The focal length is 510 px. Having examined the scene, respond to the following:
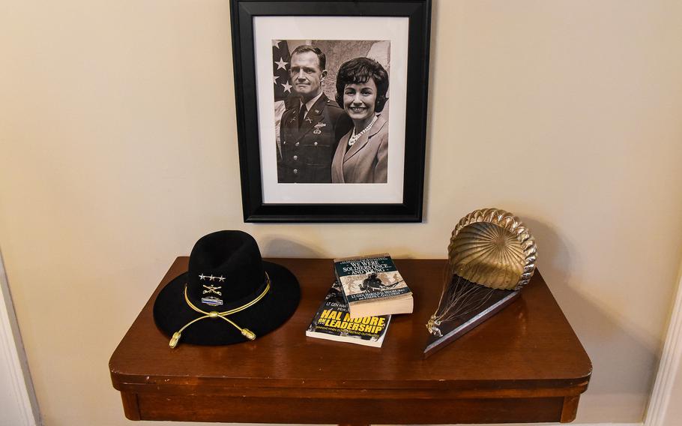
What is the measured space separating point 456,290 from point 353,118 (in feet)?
1.46

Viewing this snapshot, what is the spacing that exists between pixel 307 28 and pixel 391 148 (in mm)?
322

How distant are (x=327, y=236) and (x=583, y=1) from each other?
30.5 inches

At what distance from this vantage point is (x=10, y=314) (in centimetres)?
134

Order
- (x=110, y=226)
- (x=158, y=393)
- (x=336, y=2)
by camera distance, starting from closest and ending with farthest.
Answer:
(x=158, y=393), (x=336, y=2), (x=110, y=226)

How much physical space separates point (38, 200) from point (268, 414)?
2.60 ft

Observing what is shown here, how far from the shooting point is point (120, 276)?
4.36ft

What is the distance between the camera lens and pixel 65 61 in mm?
1125

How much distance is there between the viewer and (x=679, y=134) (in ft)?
3.88

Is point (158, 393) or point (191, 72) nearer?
point (158, 393)

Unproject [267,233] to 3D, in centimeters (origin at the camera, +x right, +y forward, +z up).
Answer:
(-19, 128, -5)

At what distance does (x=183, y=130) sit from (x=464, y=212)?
699mm

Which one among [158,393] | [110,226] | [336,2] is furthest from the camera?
[110,226]

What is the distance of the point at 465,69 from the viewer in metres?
1.13

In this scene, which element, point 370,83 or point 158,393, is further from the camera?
point 370,83

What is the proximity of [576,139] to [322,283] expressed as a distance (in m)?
0.68

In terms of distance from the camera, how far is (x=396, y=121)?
115 cm

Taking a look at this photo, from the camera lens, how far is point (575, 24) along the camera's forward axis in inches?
43.2

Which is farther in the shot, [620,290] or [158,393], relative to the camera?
[620,290]

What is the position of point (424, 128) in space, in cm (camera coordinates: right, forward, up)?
(19, 115, 19)

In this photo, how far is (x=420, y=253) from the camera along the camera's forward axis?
1.30m

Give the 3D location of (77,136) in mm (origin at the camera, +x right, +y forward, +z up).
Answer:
(-613, 1185, 179)

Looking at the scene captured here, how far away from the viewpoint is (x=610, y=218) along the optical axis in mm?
1256
